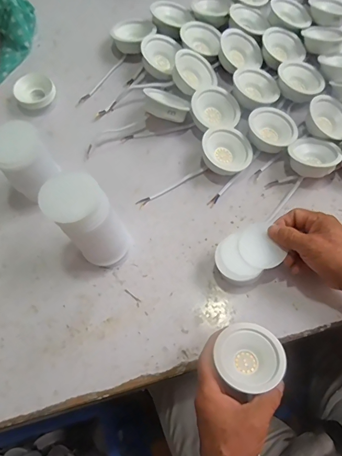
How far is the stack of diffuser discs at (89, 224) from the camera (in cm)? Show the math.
Edges: (50, 178), (124, 256)
Actual size: about 12.4 cm
Size in pixels = sqrt((124 - 50)^2 + (256 - 178)^2) = 108 px
Focal length: about 360 px
Depth = focal length * actual size / size in pixels = 360 * 12.4 / 108 = 41.3 cm
